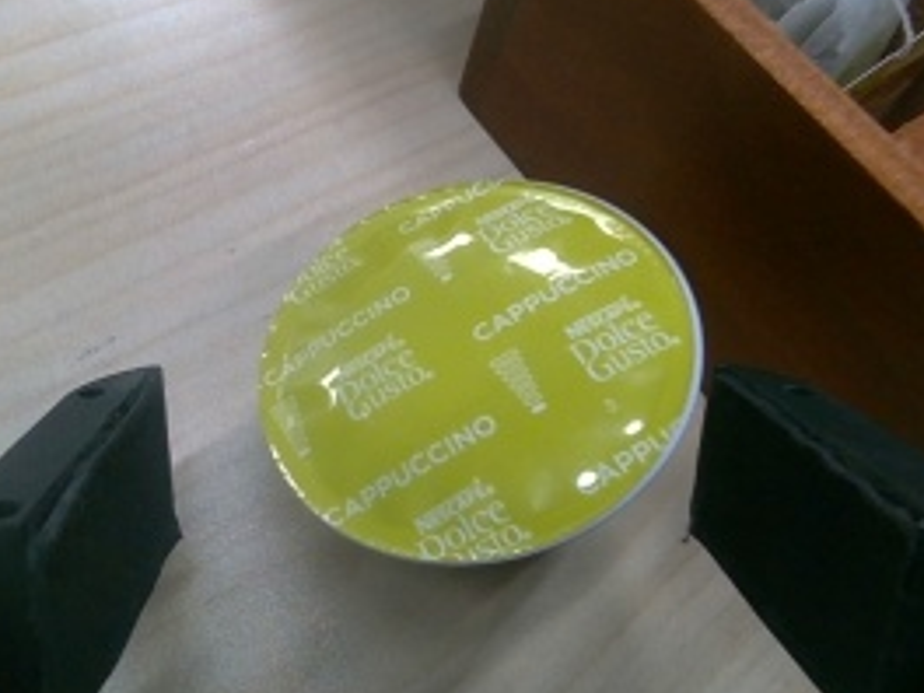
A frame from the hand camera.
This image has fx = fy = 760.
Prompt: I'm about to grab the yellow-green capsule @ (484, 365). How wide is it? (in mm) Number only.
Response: 48

